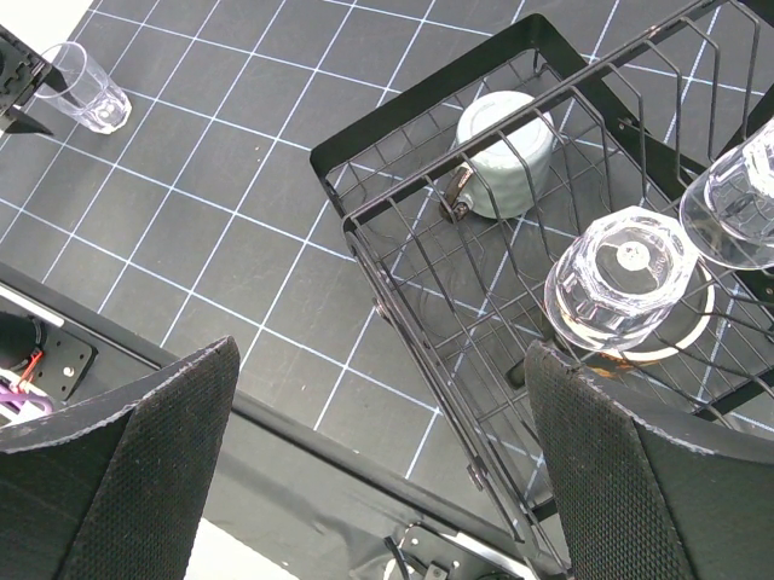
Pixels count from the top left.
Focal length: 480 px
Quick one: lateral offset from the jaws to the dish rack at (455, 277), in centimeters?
From here, 7.1 cm right.

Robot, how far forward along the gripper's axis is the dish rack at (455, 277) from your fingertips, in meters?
Looks like 0.246 m.

